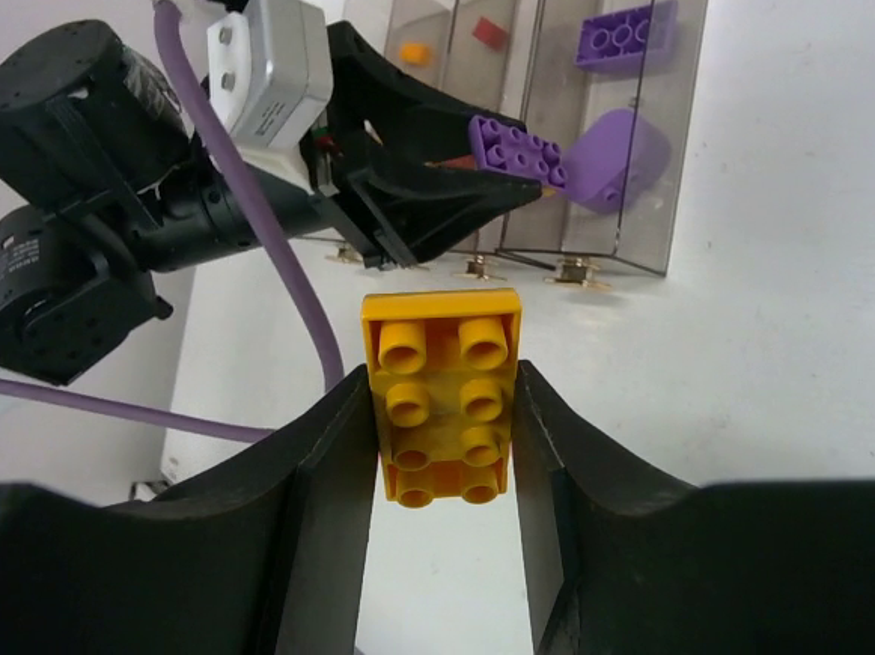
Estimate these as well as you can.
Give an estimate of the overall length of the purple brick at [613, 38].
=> 2.4 inches
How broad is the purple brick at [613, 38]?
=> 1.6 inches
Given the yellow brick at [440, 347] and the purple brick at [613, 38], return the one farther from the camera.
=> the purple brick
